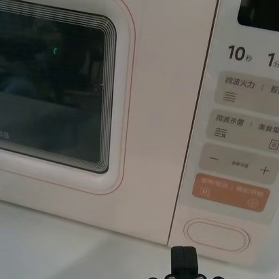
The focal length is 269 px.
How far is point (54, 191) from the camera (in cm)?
25.0
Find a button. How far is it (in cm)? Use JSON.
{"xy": [217, 235], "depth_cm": 23.3}
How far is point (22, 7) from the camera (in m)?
0.183
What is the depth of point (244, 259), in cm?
24.0
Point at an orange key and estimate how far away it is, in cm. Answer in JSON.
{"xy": [231, 192], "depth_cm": 21.1}
